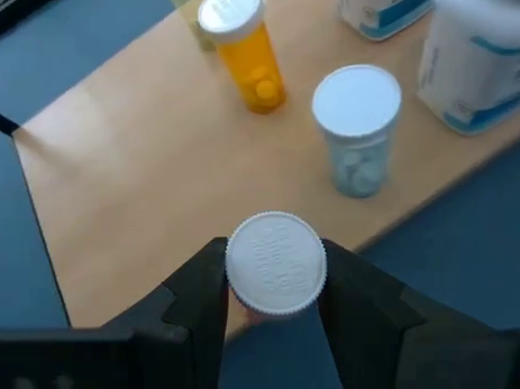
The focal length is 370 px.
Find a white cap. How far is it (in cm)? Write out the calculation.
Position in the image: (274, 248)
Edges: (276, 212), (276, 315)
Size in pixels = 315 - 212 = 103 px
True size ≈ 2.6 cm
Depth = focal length × true size / size in pixels = 370 × 2.6 / 103 = 9.3 cm
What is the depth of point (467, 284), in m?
0.178
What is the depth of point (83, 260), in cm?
19.6
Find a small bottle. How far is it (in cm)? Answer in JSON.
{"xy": [507, 31], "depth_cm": 10.4}
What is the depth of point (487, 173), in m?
0.193
